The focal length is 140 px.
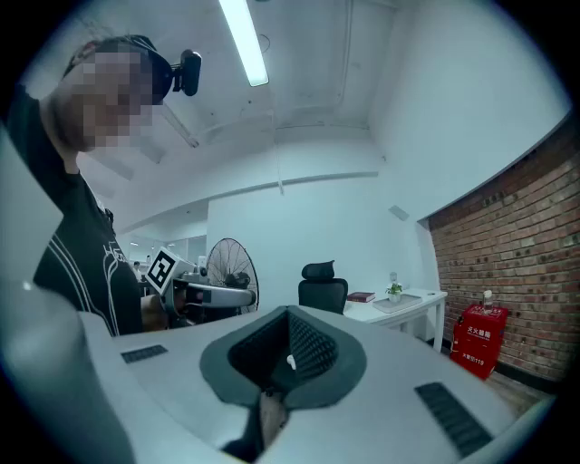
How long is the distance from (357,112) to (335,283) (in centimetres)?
231.8

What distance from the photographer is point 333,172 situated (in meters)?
1.497

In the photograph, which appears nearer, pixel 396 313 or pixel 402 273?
pixel 396 313

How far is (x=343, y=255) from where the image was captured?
52.36 inches

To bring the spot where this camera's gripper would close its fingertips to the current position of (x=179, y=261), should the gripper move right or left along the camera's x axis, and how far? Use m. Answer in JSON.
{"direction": "left", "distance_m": 0.184}

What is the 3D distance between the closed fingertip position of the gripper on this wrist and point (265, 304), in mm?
1368

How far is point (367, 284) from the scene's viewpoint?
1.232 metres

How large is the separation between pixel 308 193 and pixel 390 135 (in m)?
1.285

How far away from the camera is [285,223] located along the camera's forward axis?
1.466 m

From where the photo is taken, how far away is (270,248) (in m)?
1.420

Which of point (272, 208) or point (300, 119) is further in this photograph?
point (300, 119)

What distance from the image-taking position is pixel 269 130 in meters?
1.779

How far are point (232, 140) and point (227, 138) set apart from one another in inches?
5.24

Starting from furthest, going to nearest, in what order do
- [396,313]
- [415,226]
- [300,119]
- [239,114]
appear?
[300,119]
[239,114]
[415,226]
[396,313]

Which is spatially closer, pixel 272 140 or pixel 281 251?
pixel 281 251

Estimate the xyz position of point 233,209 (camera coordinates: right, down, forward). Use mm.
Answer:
(-691, -290, 1575)

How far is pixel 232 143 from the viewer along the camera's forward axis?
1793 millimetres

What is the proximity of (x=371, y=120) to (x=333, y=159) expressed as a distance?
3.209ft

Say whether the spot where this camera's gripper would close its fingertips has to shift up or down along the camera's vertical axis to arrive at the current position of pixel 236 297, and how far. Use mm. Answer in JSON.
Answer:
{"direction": "down", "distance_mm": 47}

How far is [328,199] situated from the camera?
4.861ft

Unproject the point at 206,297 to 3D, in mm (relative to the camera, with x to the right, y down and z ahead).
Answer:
(-134, 102, 186)

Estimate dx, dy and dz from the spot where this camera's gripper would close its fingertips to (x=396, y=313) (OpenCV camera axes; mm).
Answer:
(655, 433, 535)

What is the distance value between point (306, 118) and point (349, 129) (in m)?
0.655

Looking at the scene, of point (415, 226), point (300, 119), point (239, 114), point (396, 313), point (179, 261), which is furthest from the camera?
point (300, 119)

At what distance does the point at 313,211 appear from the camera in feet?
4.811

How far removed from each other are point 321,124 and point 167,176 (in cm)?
271.0

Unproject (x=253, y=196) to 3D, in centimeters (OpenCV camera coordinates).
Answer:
(-44.7, -45.2, 158.6)
